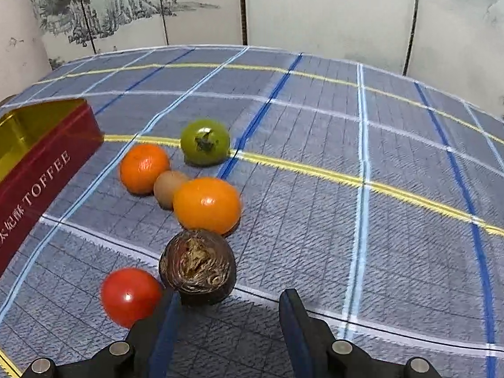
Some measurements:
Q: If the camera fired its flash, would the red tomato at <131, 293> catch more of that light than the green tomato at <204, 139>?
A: Yes.
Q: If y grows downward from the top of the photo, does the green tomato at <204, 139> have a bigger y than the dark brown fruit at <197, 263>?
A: No.
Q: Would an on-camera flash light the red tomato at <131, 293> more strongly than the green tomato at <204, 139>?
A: Yes.
